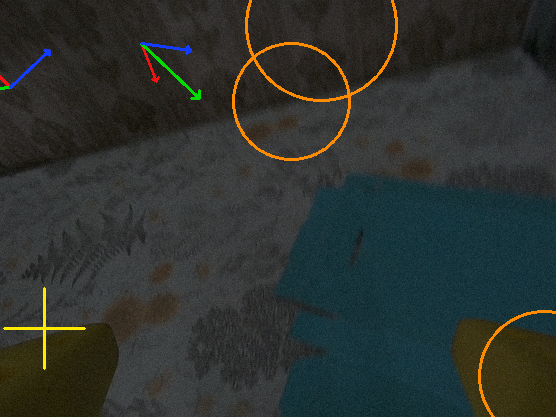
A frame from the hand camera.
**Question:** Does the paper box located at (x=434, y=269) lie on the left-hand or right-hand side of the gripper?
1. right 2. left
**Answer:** 1

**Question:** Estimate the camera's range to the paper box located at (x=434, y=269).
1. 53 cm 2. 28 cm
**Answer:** 2

